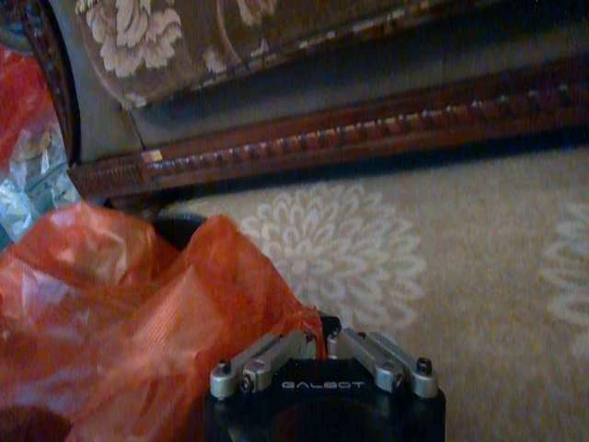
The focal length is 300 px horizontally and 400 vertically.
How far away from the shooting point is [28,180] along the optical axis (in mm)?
817

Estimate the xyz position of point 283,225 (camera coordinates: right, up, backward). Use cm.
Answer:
(-3.3, 0.3, -68.2)

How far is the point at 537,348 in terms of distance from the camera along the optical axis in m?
0.371

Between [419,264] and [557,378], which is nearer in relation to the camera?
[557,378]

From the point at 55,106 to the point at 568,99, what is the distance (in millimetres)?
1042

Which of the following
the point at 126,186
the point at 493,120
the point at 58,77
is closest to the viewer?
the point at 493,120

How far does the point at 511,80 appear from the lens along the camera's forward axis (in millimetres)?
494

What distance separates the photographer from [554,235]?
46.8 centimetres

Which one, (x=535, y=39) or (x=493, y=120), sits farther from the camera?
(x=493, y=120)

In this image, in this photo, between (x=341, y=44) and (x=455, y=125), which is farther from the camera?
(x=455, y=125)

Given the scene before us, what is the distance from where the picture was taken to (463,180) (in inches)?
23.91

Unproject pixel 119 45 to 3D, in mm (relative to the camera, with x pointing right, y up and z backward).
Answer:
(-320, 243, -532)

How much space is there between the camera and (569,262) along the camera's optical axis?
431 mm

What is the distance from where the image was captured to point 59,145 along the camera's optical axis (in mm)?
861

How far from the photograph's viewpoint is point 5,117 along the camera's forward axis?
82.2 centimetres

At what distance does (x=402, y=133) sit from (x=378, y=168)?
15.2 centimetres

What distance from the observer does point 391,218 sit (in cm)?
59.5

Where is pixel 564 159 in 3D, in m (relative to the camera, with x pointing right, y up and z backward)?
(0.504, 0.096, -0.567)

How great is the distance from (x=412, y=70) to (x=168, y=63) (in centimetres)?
42.7

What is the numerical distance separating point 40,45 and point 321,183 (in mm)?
664

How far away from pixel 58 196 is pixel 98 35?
19.53 inches

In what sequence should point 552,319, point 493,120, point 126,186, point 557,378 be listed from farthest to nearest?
point 126,186 → point 493,120 → point 552,319 → point 557,378

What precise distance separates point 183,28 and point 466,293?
545 mm
